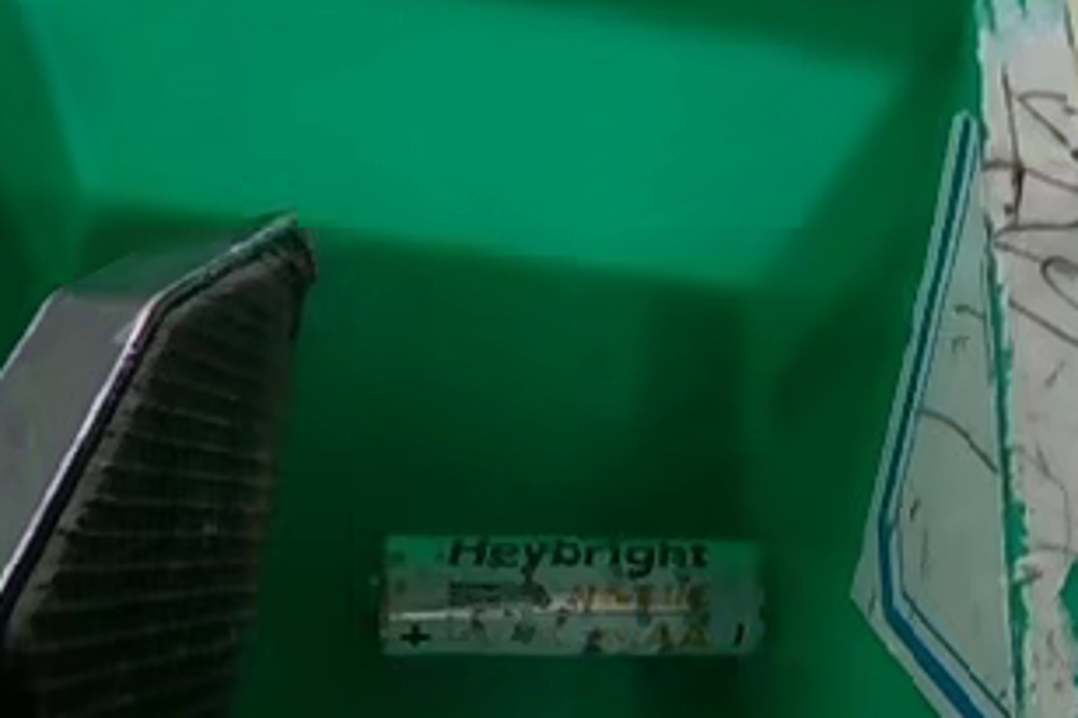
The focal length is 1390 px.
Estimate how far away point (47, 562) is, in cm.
5.9
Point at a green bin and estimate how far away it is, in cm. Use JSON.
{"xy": [379, 15], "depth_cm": 15.5}
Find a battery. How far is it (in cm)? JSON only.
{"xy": [463, 593], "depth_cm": 17.2}
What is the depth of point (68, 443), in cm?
6.4
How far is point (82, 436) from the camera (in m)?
0.064
